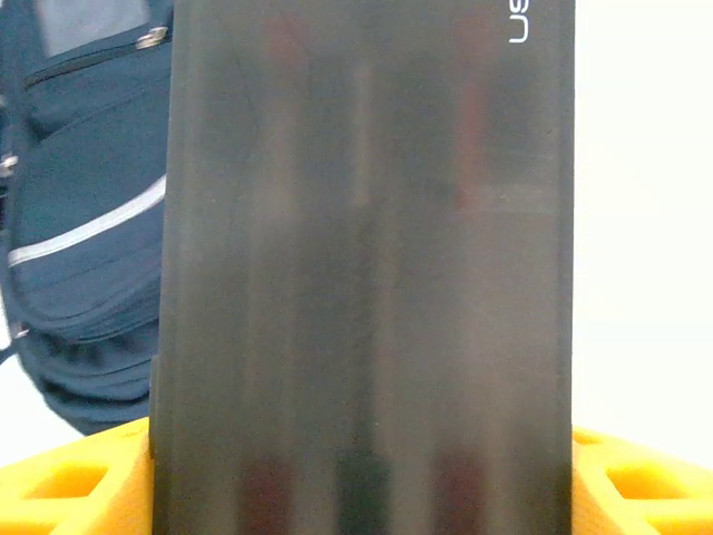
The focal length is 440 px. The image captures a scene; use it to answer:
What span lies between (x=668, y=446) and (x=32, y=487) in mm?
290

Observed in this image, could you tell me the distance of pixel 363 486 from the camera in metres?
0.061

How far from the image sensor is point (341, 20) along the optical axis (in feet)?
0.210

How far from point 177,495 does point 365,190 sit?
5.2cm

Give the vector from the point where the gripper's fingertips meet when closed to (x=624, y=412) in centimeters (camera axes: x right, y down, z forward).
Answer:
(15.2, 4.8, 15.4)

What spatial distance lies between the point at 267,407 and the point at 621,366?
257 mm

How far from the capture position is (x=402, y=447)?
0.061 m

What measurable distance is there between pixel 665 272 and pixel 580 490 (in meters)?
0.251

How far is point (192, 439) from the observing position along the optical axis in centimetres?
6.3

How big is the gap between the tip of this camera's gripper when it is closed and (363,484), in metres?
0.033

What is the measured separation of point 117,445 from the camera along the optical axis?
2.69 inches

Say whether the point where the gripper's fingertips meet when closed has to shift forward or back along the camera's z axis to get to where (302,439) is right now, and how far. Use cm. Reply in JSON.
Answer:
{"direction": "back", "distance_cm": 3.2}

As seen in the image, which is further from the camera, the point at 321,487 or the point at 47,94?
the point at 47,94

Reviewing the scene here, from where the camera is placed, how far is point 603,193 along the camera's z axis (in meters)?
0.274

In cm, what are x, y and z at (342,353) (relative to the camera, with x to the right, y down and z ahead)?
(-0.2, 1.2, 6.1)

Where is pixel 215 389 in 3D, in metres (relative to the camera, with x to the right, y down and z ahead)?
(-0.021, 0.018, 0.062)

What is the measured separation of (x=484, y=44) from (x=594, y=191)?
0.250 m

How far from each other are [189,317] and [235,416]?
16 mm

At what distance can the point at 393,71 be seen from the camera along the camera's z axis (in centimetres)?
6.3

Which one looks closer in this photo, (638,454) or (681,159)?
(638,454)

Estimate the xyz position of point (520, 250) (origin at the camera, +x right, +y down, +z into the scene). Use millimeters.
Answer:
(23, -2, 61)

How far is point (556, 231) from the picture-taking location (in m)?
0.062

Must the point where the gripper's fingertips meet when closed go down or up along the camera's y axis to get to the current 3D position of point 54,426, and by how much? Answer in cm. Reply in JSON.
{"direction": "down", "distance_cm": 7.8}

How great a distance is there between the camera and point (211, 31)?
6.4 cm
